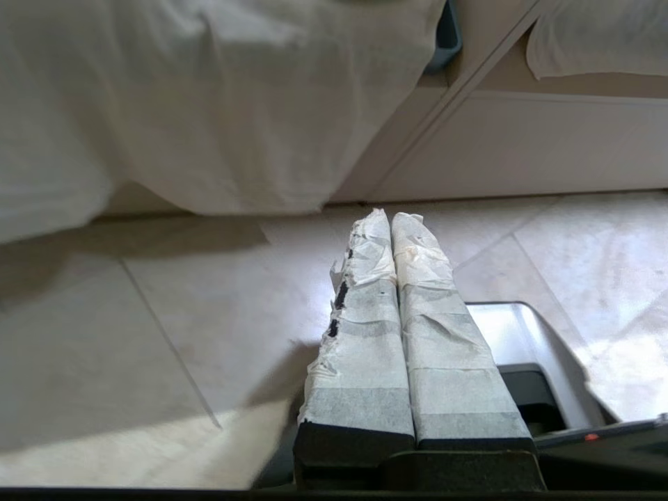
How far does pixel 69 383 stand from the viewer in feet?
2.272

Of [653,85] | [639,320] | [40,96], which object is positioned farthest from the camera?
[639,320]

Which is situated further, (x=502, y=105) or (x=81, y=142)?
(x=502, y=105)

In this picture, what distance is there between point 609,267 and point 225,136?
0.930m

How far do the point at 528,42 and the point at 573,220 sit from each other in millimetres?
596

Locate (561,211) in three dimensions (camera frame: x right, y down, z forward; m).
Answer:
(0.526, -0.090, 1.012)

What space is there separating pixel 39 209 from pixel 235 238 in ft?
1.200

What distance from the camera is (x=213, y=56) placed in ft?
1.329

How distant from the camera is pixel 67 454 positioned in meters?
0.666

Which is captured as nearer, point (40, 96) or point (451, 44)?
point (40, 96)

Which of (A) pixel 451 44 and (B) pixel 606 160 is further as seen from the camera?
(B) pixel 606 160

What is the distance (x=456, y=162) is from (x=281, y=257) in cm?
35.0

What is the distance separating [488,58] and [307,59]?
189 millimetres

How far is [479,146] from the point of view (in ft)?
2.172

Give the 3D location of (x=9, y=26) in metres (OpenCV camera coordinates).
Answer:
(-0.235, -0.163, 0.335)

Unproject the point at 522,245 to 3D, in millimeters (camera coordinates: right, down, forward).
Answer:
(415, -11, 966)

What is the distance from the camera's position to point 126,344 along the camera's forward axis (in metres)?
0.728

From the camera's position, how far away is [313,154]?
53.3 centimetres

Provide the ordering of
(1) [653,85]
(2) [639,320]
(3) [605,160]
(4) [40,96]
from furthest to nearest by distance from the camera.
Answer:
(2) [639,320], (3) [605,160], (1) [653,85], (4) [40,96]

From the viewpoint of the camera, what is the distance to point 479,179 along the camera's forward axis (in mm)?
800

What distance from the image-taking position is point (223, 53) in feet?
1.327

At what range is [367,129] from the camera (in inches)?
20.68

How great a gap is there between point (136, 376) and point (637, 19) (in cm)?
87.1
